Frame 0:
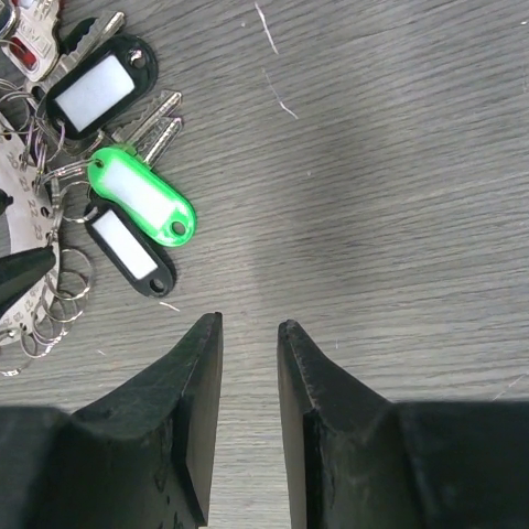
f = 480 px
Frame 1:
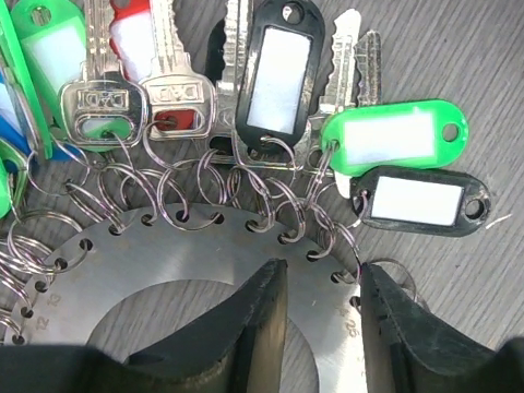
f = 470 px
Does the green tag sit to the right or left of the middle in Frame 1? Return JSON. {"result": "right"}
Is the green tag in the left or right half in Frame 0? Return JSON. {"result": "left"}
